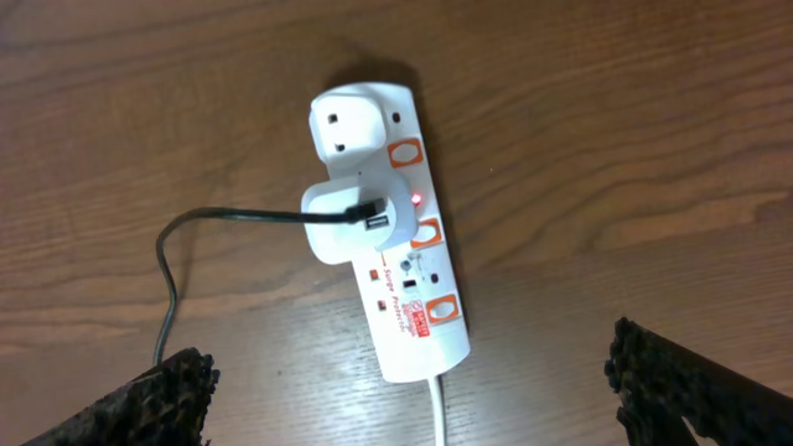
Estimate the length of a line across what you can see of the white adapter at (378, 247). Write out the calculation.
Real size ~ 20.5 cm
Opposite edges: (341, 87), (410, 380)
Apparent size = sqrt((410 - 341)**2 + (380 - 87)**2) = 301 px
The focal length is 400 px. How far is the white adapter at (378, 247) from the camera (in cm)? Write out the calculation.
Depth = focal length * real size / apparent size = 400 * 20.5 / 301 = 27.2 cm
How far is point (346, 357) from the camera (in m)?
0.317
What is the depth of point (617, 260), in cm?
28.5
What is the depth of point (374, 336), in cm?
28.5
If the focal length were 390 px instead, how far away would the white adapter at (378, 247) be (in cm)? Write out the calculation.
Depth = focal length * real size / apparent size = 390 * 20.5 / 301 = 26.6 cm
